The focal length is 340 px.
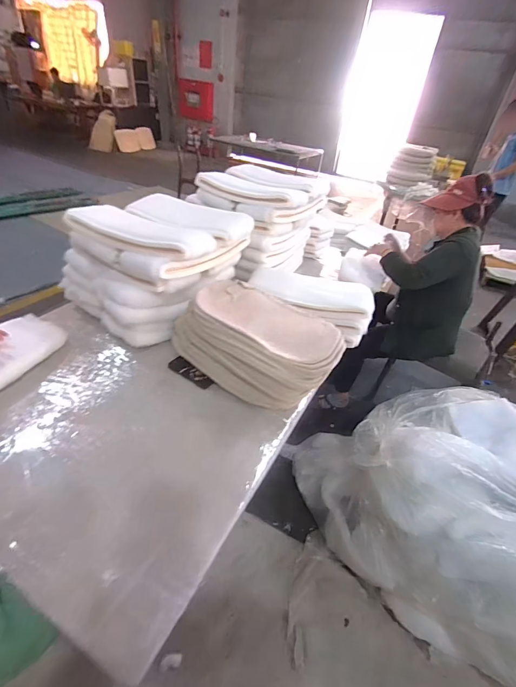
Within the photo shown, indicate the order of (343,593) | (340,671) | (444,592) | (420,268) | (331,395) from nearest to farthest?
(444,592)
(340,671)
(343,593)
(420,268)
(331,395)

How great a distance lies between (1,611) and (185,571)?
401mm

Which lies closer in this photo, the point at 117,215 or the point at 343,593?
the point at 117,215

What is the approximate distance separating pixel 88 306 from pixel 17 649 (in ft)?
3.178

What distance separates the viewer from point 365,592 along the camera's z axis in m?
1.291

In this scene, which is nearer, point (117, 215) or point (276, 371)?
point (276, 371)

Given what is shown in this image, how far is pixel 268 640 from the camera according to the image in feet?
3.808

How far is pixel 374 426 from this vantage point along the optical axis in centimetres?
127.0

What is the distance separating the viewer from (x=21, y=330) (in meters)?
1.078

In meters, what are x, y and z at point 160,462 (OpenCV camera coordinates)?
(-0.246, 0.300, 0.853)

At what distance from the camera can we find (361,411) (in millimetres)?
2141

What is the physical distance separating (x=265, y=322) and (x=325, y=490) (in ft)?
2.656

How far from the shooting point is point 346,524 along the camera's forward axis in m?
1.249

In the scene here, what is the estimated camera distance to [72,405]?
0.977 m

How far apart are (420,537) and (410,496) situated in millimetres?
116

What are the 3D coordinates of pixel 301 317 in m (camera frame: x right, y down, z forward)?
(0.141, -0.086, 1.105)

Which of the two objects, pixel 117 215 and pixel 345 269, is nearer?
pixel 117 215

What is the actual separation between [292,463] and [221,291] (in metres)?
0.927

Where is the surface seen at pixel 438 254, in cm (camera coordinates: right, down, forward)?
(86.2, -42.4, 160.8)

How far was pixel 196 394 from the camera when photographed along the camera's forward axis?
1.044m

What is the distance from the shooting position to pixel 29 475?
781 millimetres

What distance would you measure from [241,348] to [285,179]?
923 mm

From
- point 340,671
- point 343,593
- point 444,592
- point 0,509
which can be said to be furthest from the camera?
point 343,593
